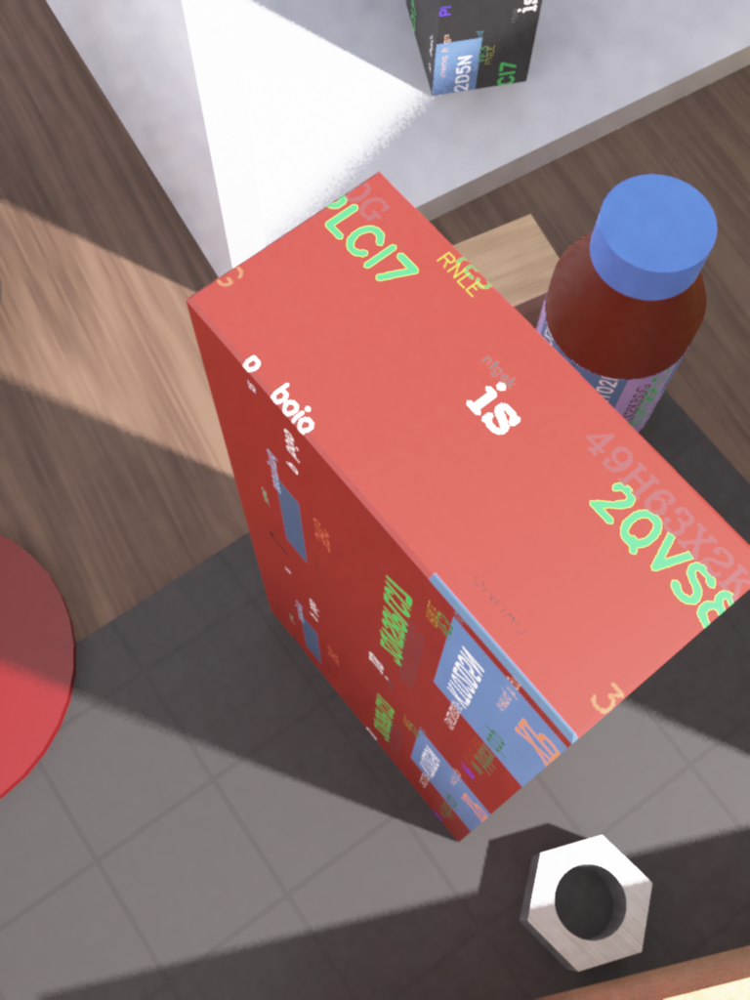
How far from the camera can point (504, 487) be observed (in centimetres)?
16.6

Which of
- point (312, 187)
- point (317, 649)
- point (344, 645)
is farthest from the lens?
point (312, 187)

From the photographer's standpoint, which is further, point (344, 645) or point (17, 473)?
point (17, 473)

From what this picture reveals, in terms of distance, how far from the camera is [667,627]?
0.519 feet

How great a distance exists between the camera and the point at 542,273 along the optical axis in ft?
1.20

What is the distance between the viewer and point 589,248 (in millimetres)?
295

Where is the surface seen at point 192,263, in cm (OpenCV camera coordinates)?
(-6.7, -8.7, 40.1)

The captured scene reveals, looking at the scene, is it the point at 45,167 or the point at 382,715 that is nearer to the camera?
the point at 382,715

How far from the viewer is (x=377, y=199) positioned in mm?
185

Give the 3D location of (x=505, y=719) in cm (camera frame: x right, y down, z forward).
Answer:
(2.1, 3.5, 17.7)

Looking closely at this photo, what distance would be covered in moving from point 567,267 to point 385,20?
181 mm

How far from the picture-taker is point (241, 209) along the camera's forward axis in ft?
1.12

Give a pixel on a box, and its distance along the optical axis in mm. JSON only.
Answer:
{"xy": [447, 502], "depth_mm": 165}

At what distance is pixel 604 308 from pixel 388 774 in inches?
6.01

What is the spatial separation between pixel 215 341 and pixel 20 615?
198mm

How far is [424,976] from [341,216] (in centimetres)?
22.6

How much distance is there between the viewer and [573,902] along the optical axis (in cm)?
32.1

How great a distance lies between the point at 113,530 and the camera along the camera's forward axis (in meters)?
0.36
